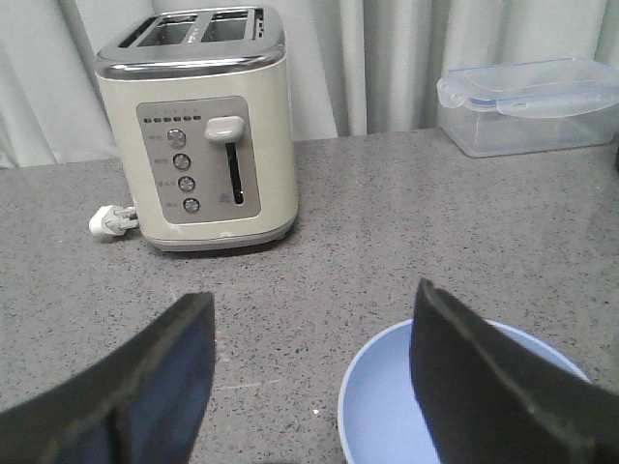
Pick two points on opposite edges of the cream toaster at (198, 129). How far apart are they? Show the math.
Physical span ~ 14.0 cm
Endpoints: (115, 137), (289, 121)
Apparent span = sqrt((289 - 115)**2 + (137 - 121)**2) = 175 px
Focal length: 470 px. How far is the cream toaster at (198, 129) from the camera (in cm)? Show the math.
Distance from the camera = focal length * physical span / apparent span = 470 * 14.0 / 175 = 37.6 cm
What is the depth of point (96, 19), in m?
0.56
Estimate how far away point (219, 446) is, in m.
0.29
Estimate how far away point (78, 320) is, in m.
0.39
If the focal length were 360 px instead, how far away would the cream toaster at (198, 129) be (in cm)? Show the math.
Distance from the camera = focal length * physical span / apparent span = 360 * 14.0 / 175 = 28.8 cm
